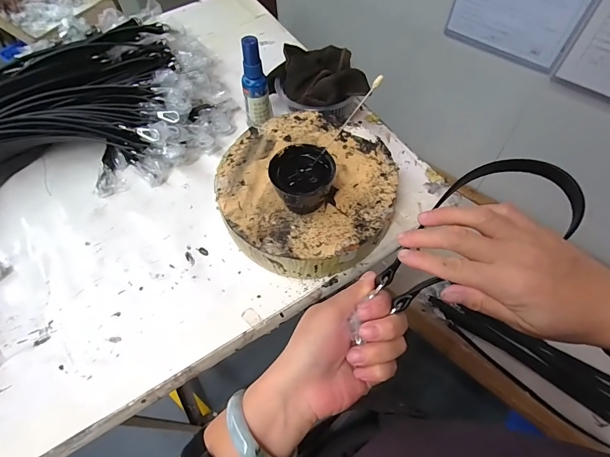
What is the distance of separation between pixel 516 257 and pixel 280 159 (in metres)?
0.22

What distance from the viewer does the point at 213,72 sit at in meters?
0.57

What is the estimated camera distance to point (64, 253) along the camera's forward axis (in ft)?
1.34

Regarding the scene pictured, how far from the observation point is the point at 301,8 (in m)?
0.90

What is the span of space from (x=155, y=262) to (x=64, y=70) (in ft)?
1.02

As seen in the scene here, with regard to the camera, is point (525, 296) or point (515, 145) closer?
point (525, 296)

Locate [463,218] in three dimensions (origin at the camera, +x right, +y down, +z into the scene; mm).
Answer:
(119, -8, 263)

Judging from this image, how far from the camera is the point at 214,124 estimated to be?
48.4 centimetres

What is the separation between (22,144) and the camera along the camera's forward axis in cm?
45.3

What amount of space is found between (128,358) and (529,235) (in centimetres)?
37.5

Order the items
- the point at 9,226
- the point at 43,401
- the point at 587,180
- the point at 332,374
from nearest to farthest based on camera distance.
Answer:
1. the point at 332,374
2. the point at 43,401
3. the point at 9,226
4. the point at 587,180

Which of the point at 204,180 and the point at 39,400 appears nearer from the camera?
the point at 39,400

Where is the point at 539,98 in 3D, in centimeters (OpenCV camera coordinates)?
(46.2, -25.5, 69.2)

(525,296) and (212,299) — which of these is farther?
(212,299)

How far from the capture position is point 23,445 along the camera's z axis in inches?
12.87

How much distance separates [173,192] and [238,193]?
115 mm

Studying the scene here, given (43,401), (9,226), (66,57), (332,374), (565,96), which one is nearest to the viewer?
(332,374)

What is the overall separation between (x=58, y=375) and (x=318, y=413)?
269 millimetres

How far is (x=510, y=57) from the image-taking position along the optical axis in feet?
2.20

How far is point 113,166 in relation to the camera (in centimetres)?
46.3

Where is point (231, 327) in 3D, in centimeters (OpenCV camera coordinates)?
(-7.6, 10.2, 36.5)

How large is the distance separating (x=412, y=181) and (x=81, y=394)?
1.413ft

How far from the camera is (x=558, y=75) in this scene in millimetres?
633
